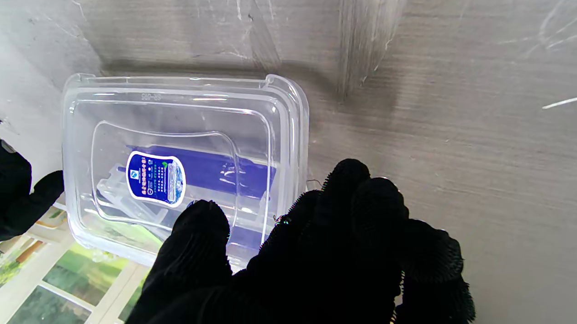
[request] what is distance between the surface at 434,45 and the surface at 554,52
a) 151 millimetres b) 44 millimetres c) 82 millimetres d) 278 millimetres
[reply] b)
[request] Do you think the surface at 396,145 or the surface at 60,58 is closer to the camera?
a) the surface at 60,58 b) the surface at 396,145
[reply] b)
[request] Out of the surface at 434,45 and the surface at 130,66, which is closer in?
a) the surface at 130,66 b) the surface at 434,45
[reply] b)
[request] For this image, determine the depth of the surface at 431,92.
a) 61 millimetres b) 133 millimetres
[reply] b)
[request] the surface at 554,52 further from lens than the surface at 152,68
a) No b) Yes
[reply] a)
